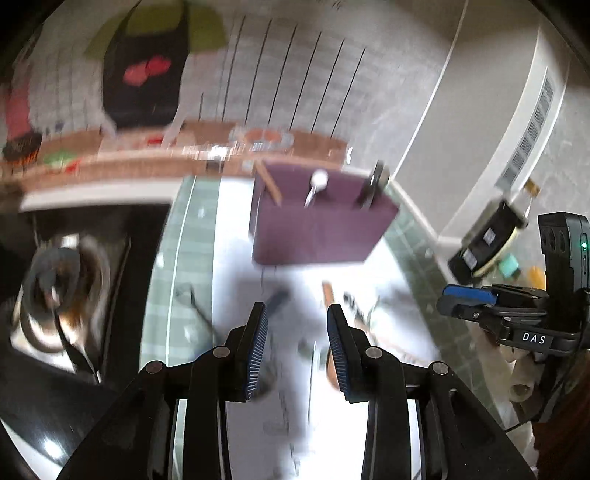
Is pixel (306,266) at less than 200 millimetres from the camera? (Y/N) N
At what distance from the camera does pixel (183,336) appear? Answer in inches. 8.1 inches
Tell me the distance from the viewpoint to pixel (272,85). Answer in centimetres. 29.8 centimetres
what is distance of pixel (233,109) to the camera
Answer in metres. 0.318 metres
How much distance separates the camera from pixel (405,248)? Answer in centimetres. 40.6 centimetres
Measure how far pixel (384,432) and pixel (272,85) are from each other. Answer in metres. 0.410 metres
